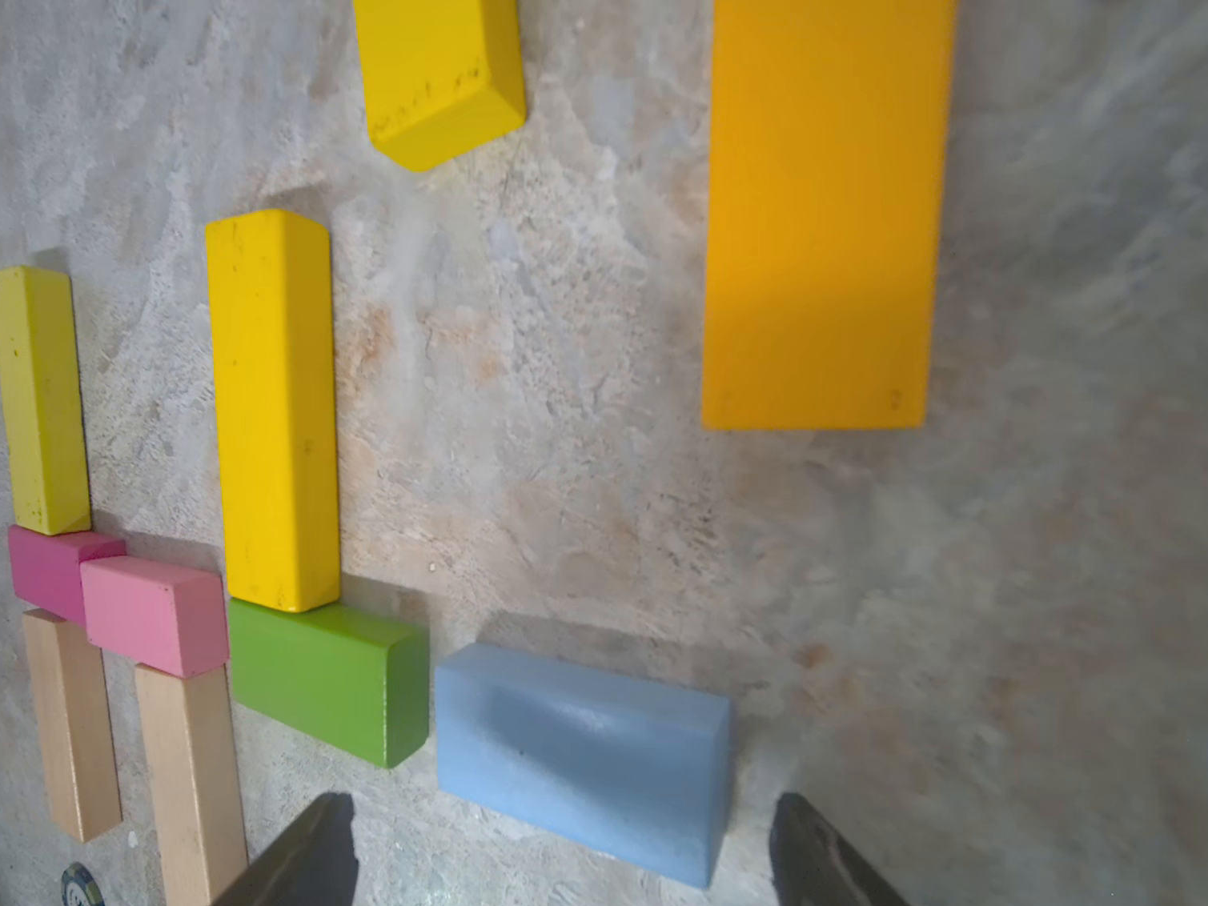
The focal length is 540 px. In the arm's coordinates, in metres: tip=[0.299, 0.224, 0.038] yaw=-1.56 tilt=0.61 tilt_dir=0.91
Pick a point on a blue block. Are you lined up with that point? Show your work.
Blue block: at (579, 761)
Where the gripper would land, going straight down: (582, 787)
Error right in the picture ≈ 0.000 m
Error up in the picture ≈ 0.005 m
Picture right, in the arm's axes = (cos(yaw), sin(yaw)) = (cos(-1.56), sin(-1.56)) = (0.011, -1.000)
Picture up, in the arm's axes = (-sin(yaw), cos(yaw)) = (1.000, 0.011)
Move = error right × picture right + error up × picture up = 0.000 × (0.011, -1.000) + 0.005 × (1.000, 0.011) = (0.005, 0.000) m
Target = tip + move = (0.299, 0.224) + (0.005, 0.000) = (0.304, 0.224) m
Distance to move = √(0.005² + 0.000²) = 0.005 m
Lined up (within 0.02 m)? 0.005 < 0.02, so yes
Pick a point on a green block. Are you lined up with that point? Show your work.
Green block: at (325, 687)
Where the gripper would land, going straight down: (582, 787)
Error right in the picture ≈ -0.071 m
Error up in the picture ≈ 0.005 m
Picture right, in the arm's axes = (cos(yaw), sin(yaw)) = (cos(-1.56), sin(-1.56)) = (0.011, -1.000)
Picture up, in the arm's axes = (-sin(yaw), cos(yaw)) = (1.000, 0.011)
Move = error right × picture right + error up × picture up = -0.071 × (0.011, -1.000) + 0.005 × (1.000, 0.011) = (0.004, 0.071) m
Target = tip + move = (0.299, 0.224) + (0.004, 0.071) = (0.303, 0.295) m
Distance to move = √(0.004² + 0.071²) = 0.071 m
Lined up (within 0.02 m)? 0.071 ≥ 0.02, so no
